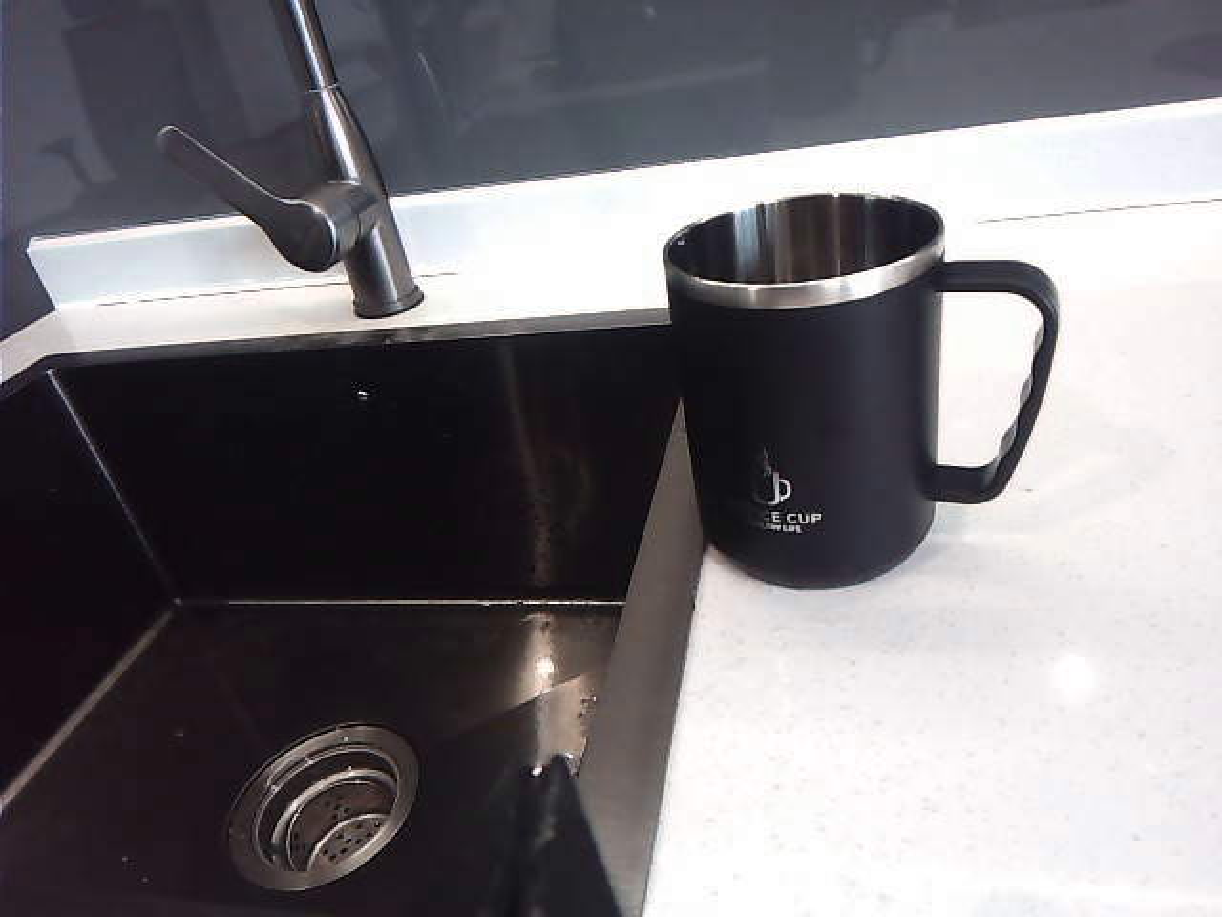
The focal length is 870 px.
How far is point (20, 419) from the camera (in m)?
0.52
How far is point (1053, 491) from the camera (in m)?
0.32
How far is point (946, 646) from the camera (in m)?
0.26
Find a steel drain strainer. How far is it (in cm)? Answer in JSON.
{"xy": [321, 803], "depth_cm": 45.2}
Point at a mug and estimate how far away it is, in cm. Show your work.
Location: (810, 402)
Edge pixels: (685, 414), (1054, 352)
Apparent span = sqrt((1054 - 685)**2 + (414 - 352)**2) = 374 px
Physical span ~ 11.1 cm
Distance = focal length * physical span / apparent span = 870 * 11.1 / 374 = 25.8 cm
